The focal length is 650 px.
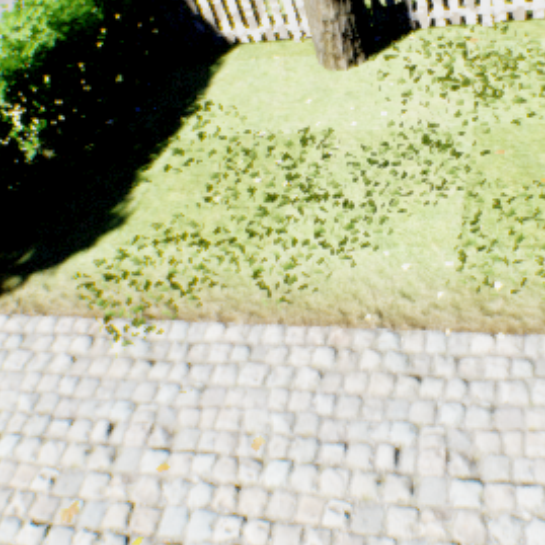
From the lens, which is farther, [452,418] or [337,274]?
[337,274]

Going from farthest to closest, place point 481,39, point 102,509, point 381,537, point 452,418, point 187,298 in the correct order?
point 481,39 → point 187,298 → point 102,509 → point 452,418 → point 381,537

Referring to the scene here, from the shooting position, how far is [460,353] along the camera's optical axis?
17.8 feet

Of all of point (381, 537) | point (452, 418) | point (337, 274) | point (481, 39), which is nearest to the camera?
point (381, 537)

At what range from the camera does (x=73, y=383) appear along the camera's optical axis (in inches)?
260

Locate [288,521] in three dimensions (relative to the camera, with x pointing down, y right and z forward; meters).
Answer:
(1.74, 0.16, 5.05)

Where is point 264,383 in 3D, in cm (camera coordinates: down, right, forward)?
(92, -3, 590)

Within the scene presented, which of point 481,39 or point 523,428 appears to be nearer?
point 523,428

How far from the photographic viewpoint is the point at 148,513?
5.48 m

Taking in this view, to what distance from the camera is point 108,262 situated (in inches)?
302

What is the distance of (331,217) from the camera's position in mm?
7046

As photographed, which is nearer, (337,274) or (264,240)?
(337,274)

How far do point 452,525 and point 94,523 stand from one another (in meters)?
2.71

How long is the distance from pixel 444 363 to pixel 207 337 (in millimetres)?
2268

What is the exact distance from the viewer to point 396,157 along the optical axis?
7.37 meters

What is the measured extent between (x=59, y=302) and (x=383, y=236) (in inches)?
138

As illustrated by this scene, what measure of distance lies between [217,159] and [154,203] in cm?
97

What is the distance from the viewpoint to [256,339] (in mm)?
6257

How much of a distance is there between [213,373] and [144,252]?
80.2 inches

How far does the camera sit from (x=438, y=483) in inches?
190

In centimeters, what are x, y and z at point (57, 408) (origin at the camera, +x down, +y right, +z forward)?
(114, -184, 647)

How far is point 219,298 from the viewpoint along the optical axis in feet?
22.1

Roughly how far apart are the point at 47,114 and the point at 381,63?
4.52 meters
